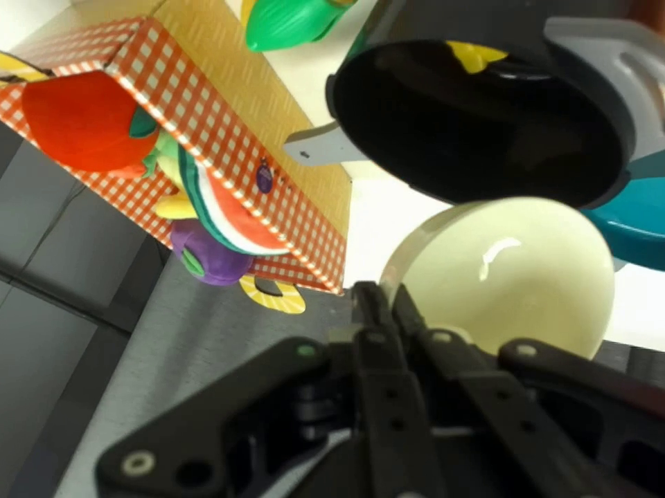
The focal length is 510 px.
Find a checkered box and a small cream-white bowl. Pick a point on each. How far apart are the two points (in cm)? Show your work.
Checkered box: at (246, 137), depth ≈ 33.2 cm
Small cream-white bowl: at (517, 270), depth ≈ 18.1 cm
Gap across the image ≈ 13.4 cm
Depth gap = 33.2 - 18.1 = 15.1 cm
Total distance = √(gap across the image² + depth gap²) = √(13.4² + 15.1²) = 20.2 cm
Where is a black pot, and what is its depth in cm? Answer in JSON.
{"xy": [483, 137], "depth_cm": 26.2}
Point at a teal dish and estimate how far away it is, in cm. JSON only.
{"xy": [661, 220], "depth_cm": 34.8}
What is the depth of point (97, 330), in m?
2.737
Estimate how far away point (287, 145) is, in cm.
31.5
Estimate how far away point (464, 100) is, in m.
0.273
